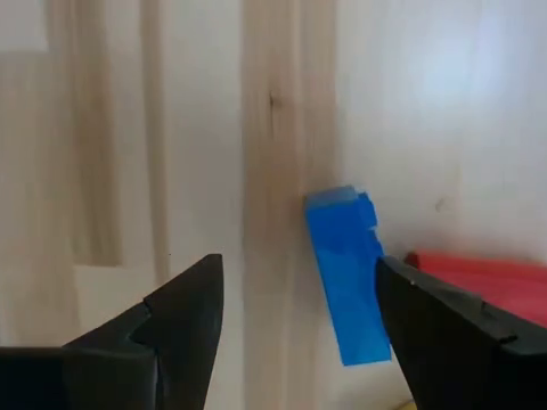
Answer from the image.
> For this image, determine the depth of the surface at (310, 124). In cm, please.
The camera is 15.8 centimeters from the surface at (310, 124).
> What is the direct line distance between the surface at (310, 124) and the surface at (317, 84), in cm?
I get 1.6 centimeters.
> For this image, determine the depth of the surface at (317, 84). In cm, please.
15.4 centimeters from the camera.
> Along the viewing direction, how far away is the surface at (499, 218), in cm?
Roughly 15.5 centimeters from the viewpoint.
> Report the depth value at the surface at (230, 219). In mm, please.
I'd estimate 172 millimeters.
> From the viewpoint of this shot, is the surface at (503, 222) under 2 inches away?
no
